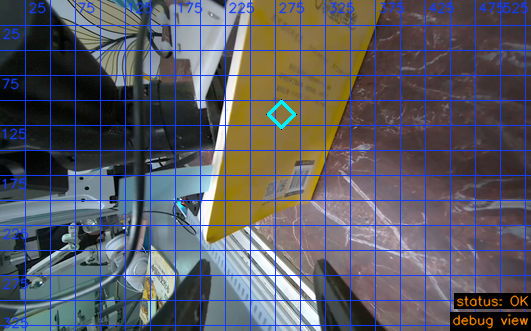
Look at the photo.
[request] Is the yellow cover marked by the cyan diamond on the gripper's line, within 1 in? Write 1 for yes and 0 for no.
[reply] 0
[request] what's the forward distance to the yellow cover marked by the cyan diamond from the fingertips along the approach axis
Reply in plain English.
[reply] Ignoring sideways offset, the yellow cover marked by the cyan diamond is ahead of the fingertips along the gripper's pointing direction by 2.9 in.
